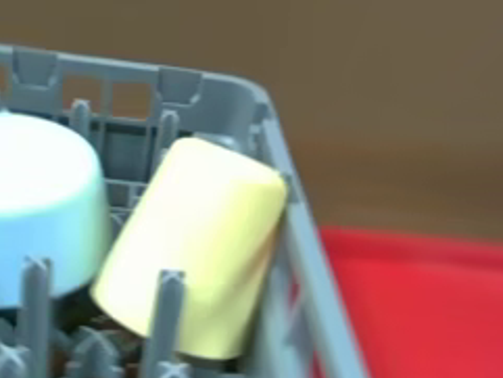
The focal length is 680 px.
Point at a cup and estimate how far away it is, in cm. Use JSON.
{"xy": [201, 226], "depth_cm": 28.7}
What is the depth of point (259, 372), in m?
0.298
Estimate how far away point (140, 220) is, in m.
0.304
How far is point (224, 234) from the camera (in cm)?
28.7
